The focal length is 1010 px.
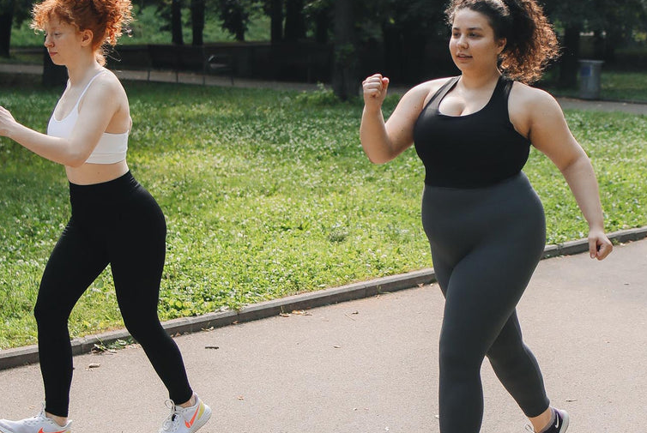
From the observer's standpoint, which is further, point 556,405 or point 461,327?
point 556,405

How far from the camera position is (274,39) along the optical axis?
4061 cm

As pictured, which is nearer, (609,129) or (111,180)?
(111,180)

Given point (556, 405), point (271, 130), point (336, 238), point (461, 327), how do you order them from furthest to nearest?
1. point (271, 130)
2. point (336, 238)
3. point (556, 405)
4. point (461, 327)

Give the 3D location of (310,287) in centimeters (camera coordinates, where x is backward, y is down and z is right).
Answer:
(-677, 48, -9)

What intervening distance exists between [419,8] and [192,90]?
6.30 m

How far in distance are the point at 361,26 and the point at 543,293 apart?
72.7 ft

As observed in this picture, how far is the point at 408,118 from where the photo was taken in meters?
3.80

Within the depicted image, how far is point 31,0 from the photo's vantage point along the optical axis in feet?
85.4

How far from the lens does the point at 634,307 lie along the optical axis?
661 cm

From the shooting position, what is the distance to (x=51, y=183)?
10862 millimetres

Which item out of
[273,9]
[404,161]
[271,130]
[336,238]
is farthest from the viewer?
[273,9]

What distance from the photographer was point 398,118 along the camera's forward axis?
3829 millimetres

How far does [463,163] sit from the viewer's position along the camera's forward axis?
11.7 feet

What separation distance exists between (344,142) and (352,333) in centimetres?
883

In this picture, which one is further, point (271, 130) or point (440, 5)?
point (440, 5)

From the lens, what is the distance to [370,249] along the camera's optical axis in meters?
7.89

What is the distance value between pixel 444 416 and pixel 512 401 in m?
1.42

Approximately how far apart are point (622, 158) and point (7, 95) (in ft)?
48.6

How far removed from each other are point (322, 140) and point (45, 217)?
6.54 m

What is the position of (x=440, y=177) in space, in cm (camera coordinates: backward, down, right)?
(-362, -14, 42)

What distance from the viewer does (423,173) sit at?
1170 cm

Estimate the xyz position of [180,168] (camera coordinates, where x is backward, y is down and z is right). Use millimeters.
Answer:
(-12206, -580, -1720)
